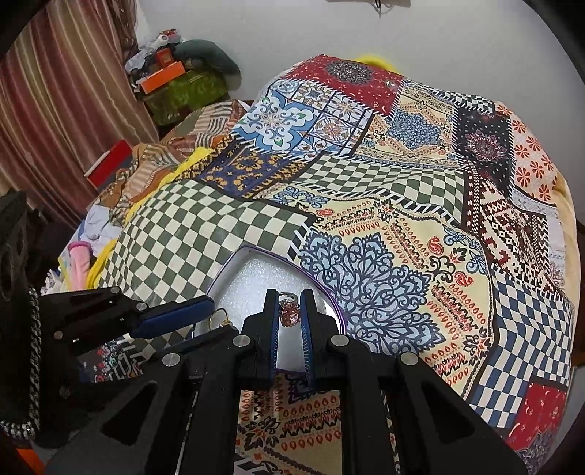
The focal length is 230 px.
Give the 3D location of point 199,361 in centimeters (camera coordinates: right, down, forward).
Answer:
(-3.1, 4.4, 7.0)

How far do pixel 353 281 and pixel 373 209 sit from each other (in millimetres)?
70

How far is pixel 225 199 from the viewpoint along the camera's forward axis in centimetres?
23.3

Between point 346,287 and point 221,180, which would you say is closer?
point 346,287

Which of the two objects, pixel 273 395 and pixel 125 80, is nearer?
pixel 273 395

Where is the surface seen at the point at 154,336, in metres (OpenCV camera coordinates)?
(-0.080, 0.058, 0.113)

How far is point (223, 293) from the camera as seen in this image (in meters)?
0.161

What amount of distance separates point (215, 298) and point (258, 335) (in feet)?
0.276

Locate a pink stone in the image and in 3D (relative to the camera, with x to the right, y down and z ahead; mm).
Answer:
(290, 315), at (3, 46, 137)

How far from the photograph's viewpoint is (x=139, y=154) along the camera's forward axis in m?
0.748

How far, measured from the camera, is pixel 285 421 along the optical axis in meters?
0.105

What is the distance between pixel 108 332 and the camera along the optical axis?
9.6 cm

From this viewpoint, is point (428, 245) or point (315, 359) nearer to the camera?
point (315, 359)

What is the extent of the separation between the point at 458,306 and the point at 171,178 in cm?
49.0

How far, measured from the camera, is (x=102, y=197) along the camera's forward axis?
0.642m

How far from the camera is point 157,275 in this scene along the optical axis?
200 mm

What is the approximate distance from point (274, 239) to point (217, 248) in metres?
0.053

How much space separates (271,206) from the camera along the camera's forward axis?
21.0 centimetres
